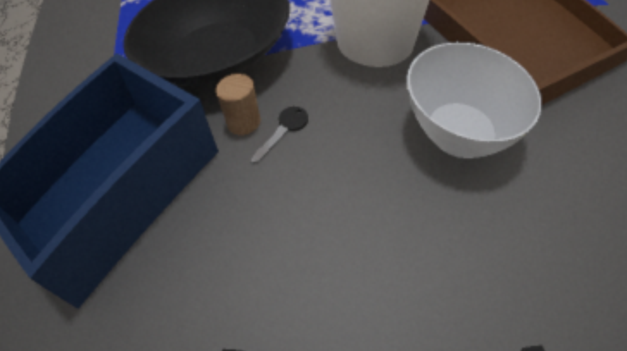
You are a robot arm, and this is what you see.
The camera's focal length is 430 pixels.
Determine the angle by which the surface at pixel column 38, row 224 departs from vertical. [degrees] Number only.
90
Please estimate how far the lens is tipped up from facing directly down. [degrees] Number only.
34
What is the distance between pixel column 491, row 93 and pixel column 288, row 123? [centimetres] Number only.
13.9
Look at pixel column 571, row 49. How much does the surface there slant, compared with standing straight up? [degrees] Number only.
90
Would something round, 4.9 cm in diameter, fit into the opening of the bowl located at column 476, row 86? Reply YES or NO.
YES
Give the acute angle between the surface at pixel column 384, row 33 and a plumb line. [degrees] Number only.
8
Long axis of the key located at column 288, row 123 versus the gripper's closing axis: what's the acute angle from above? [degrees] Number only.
48
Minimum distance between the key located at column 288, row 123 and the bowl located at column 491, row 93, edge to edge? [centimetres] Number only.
7.0
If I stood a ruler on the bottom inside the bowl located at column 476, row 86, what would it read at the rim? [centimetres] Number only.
4.0
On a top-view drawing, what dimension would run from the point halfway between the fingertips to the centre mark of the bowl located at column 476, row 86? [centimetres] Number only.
18.2
